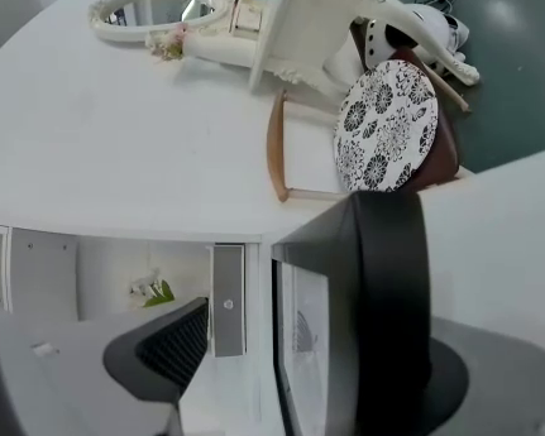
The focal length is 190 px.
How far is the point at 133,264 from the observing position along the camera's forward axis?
45.9 cm

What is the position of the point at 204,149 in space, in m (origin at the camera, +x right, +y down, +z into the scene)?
(-0.211, -0.209, 0.549)

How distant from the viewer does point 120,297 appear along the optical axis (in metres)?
0.434

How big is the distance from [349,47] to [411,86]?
88.7 cm

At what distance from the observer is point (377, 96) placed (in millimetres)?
429

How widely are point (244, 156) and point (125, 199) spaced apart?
0.377m

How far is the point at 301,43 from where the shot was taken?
17.18 inches

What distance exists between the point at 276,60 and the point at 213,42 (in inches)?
8.26

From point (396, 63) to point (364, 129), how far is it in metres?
0.200

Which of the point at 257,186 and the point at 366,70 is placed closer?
the point at 257,186

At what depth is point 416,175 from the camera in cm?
35.0

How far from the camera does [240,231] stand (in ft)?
1.780

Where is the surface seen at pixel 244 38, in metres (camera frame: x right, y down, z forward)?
(-0.093, -0.577, 0.470)

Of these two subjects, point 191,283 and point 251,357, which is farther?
point 191,283

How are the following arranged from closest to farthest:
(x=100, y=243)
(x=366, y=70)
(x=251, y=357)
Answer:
(x=251, y=357), (x=100, y=243), (x=366, y=70)

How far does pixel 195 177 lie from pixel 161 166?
11.0cm

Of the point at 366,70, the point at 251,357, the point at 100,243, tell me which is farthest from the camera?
the point at 366,70

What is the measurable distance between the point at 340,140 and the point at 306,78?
24.9cm

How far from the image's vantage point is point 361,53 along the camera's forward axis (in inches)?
33.30

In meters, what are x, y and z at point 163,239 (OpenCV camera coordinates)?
(-0.171, 0.035, 0.278)

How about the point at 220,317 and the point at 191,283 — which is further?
the point at 191,283

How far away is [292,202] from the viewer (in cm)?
59.6

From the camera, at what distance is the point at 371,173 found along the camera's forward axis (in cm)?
47.3
